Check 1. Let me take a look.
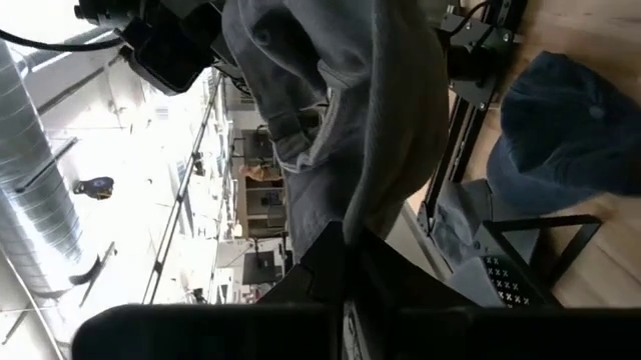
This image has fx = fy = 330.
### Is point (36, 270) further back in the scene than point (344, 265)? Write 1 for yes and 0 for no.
1

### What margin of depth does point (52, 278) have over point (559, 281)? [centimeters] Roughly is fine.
195 centimeters.

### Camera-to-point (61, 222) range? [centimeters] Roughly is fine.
231 centimeters.

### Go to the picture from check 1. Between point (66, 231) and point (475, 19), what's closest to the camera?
Point (475, 19).

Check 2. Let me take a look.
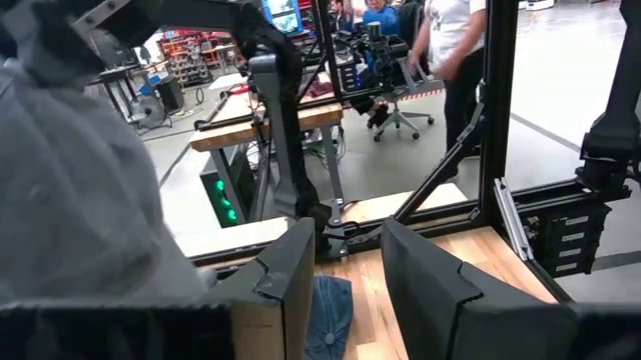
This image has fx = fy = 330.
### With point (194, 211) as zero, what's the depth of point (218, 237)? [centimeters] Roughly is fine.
-179 centimeters.

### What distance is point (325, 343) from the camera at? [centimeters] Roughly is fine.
49 centimeters.

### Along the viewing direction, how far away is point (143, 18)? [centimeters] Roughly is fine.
28 centimeters.

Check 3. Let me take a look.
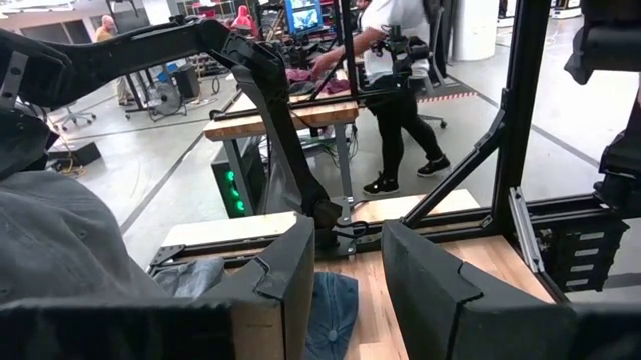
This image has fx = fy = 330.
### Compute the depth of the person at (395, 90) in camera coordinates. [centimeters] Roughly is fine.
167 centimeters.

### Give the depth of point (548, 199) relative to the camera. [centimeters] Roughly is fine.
72 centimeters.

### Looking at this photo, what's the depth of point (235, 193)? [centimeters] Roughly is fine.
215 centimeters.

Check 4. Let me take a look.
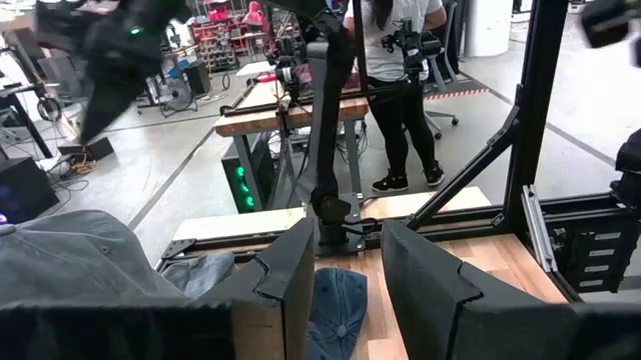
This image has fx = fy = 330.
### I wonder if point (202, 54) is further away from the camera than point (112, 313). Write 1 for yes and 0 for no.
1

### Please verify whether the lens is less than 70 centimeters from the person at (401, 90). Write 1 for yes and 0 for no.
0

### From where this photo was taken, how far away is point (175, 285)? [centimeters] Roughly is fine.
60 centimeters.

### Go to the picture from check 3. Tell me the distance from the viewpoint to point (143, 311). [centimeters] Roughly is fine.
4 centimeters.

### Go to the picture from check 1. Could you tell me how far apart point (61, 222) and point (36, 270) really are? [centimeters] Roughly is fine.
37 centimeters.

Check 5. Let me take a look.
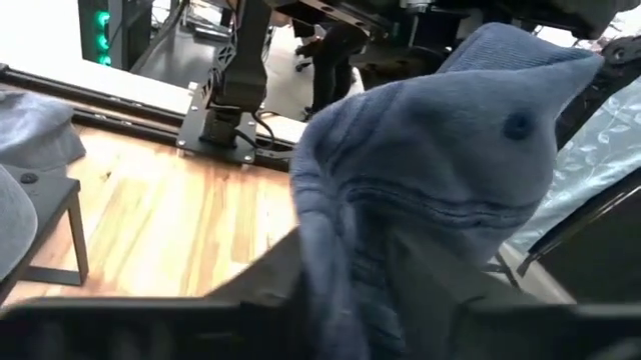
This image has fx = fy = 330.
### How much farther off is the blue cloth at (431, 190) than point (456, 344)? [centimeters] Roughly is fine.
4 centimeters.

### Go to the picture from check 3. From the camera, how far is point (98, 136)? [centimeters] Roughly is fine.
459 centimeters.

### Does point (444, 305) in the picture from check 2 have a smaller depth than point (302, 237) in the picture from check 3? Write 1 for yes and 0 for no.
1

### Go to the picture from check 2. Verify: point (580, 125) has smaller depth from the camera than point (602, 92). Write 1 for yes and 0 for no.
1

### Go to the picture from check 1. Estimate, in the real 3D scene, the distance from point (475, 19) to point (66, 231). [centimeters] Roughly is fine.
288 centimeters.

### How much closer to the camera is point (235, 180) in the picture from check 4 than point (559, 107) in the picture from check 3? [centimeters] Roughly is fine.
116 centimeters.

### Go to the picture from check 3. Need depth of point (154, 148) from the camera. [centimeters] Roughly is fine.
389 centimeters.

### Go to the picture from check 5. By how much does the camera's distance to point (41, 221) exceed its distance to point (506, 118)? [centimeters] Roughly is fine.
13 centimeters.

